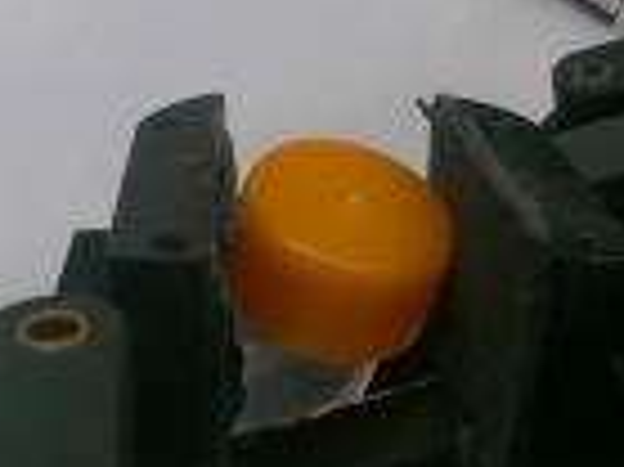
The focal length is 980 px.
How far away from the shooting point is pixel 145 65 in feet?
1.092

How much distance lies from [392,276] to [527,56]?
313 mm

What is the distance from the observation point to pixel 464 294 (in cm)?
9.3

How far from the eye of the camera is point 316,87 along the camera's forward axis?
13.50 inches

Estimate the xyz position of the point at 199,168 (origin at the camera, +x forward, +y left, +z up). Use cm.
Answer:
(9.0, 1.1, 0.6)

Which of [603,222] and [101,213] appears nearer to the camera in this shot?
[603,222]

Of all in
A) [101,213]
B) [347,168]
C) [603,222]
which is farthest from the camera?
[101,213]

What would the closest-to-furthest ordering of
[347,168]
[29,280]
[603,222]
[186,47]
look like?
1. [603,222]
2. [347,168]
3. [29,280]
4. [186,47]

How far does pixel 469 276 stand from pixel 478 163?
0.034ft

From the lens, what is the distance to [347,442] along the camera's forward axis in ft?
0.333

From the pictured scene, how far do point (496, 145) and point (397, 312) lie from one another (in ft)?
0.060

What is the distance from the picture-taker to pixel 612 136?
124 mm

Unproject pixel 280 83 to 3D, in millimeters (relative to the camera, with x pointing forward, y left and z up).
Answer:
(342, 12, 53)

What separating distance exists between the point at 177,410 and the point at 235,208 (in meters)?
0.024

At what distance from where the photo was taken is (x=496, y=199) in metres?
0.087

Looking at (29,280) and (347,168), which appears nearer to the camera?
(347,168)

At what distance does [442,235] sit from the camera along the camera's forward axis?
3.86 inches

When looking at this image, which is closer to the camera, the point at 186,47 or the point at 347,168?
the point at 347,168

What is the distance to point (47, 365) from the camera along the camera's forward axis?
0.067 metres

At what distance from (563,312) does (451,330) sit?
22 mm

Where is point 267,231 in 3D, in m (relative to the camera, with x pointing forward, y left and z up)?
(0.094, 0.004, 0.000)

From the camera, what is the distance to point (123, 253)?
76mm
